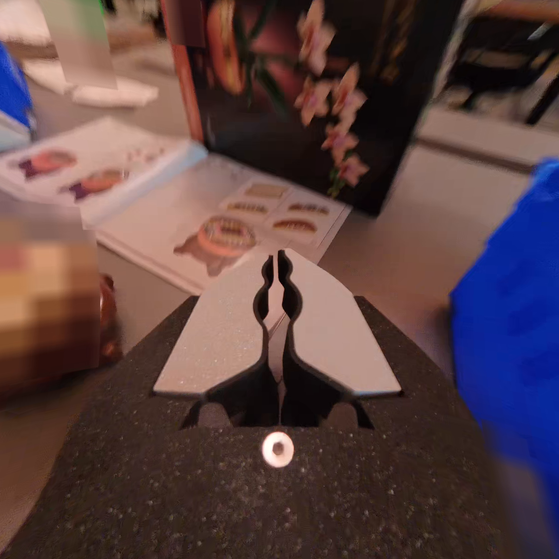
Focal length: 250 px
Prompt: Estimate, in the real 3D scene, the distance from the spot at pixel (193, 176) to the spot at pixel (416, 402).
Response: 0.308 meters

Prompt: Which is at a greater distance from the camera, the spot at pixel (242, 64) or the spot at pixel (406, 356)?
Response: The spot at pixel (242, 64)

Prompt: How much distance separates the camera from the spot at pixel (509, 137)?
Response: 0.398 meters

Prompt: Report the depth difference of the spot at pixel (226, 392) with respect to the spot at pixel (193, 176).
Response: -0.229 meters

